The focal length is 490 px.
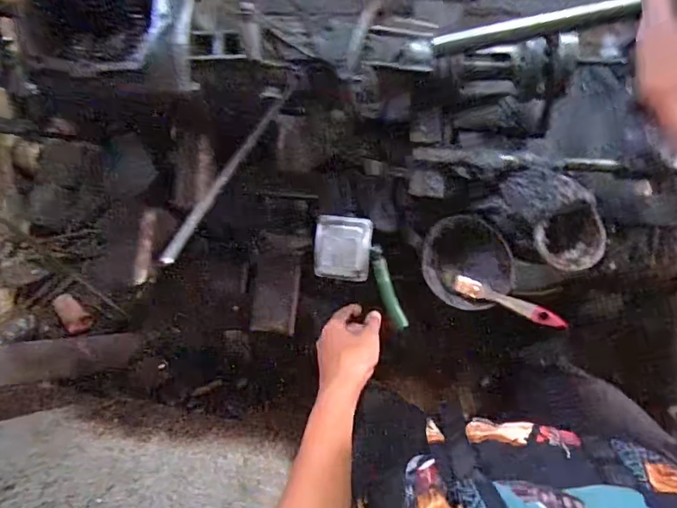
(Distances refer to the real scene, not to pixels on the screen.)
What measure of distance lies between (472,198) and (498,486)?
0.365 metres

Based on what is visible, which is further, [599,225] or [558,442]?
[599,225]

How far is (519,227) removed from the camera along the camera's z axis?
61.3cm

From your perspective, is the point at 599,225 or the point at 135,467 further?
the point at 135,467

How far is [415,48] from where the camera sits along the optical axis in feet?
1.764

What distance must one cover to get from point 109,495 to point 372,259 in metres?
0.709

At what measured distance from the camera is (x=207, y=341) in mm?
1344

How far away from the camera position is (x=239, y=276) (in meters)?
1.283

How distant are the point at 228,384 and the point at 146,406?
8.28 inches

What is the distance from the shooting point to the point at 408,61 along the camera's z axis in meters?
0.549

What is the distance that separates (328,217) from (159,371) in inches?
33.04

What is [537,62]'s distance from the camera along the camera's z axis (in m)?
0.531

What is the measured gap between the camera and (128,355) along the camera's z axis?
4.148ft

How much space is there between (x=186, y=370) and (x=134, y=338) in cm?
15.7

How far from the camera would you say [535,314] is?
2.029 feet

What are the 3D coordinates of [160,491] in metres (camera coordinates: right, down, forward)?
(-0.356, 0.476, 0.986)

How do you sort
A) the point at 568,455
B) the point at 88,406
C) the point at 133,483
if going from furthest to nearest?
the point at 88,406, the point at 133,483, the point at 568,455

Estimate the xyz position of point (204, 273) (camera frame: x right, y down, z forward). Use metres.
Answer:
(-0.362, 0.054, 1.333)

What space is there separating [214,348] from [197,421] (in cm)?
19.1

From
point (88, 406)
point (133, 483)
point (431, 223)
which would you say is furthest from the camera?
point (88, 406)

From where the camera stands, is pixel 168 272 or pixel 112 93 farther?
pixel 168 272

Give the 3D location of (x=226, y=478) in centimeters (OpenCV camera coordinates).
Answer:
(-24.6, 49.5, 108.2)

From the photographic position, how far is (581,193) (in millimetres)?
581
